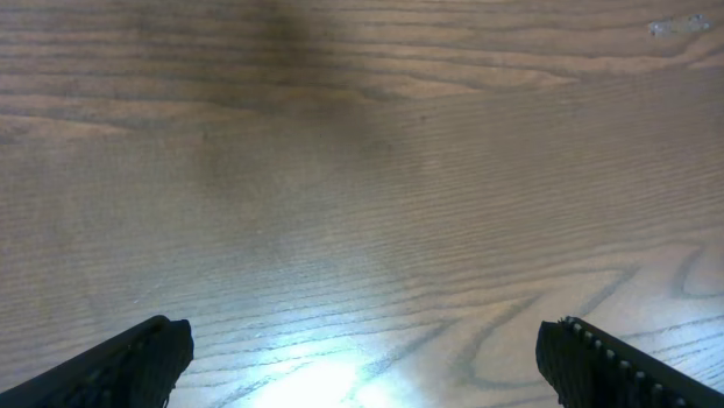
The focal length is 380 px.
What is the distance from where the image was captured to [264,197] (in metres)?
0.27

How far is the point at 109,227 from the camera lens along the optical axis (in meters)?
0.25

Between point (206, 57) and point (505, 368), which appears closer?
point (206, 57)

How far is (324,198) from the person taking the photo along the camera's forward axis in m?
0.28

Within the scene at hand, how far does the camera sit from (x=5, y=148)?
0.24 metres

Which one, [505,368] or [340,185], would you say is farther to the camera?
[505,368]

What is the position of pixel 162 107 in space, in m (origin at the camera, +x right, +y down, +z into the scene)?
(-0.138, -0.066, 0.261)

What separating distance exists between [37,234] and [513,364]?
359 millimetres

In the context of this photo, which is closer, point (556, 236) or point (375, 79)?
point (375, 79)

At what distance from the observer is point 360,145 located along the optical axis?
293 mm

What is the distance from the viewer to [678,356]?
35.5cm

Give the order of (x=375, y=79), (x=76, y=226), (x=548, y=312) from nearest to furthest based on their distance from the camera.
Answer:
(x=76, y=226) → (x=375, y=79) → (x=548, y=312)

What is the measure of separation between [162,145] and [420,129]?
0.19m

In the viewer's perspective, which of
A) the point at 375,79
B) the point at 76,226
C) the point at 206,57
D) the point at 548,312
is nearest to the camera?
the point at 76,226

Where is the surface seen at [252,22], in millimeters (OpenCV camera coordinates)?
(-81, -134, 279)

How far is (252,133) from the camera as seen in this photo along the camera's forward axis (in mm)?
274

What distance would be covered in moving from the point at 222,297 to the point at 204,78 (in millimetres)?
155

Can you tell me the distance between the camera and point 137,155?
0.26 metres

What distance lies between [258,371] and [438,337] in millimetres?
138

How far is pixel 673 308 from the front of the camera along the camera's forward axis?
35.7cm

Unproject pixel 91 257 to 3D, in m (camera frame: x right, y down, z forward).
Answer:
(-0.176, 0.034, 0.246)

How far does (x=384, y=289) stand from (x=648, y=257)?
0.869 feet

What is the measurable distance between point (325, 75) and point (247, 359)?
215 millimetres
